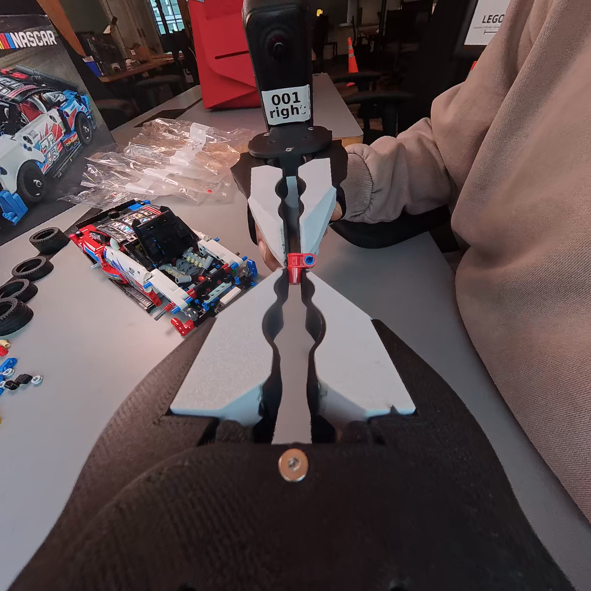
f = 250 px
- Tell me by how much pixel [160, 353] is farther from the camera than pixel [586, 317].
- 109 mm
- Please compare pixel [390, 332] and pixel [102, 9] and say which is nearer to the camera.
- Pixel [390, 332]
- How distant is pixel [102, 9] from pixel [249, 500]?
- 6360 mm
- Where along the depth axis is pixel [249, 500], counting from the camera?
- 45 mm
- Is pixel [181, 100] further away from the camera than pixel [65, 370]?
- Yep
